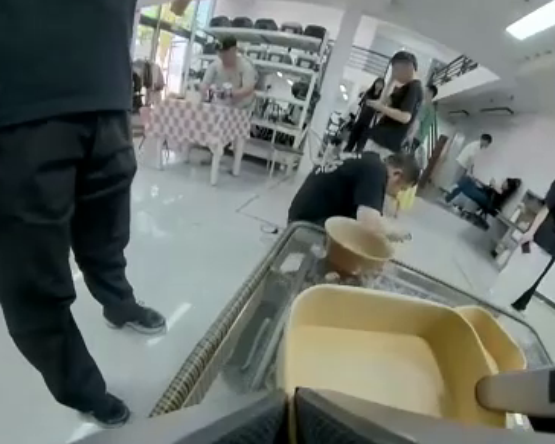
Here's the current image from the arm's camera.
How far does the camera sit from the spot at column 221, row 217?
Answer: 185.7 centimeters.
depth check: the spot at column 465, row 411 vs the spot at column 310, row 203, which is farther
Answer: The spot at column 310, row 203.
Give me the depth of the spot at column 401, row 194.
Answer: 263.1 centimeters.
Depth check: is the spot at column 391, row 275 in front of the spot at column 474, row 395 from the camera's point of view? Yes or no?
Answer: No.
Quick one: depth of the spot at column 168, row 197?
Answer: 199.6 centimeters.
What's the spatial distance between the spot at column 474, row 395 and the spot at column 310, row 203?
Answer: 111.8 centimeters.
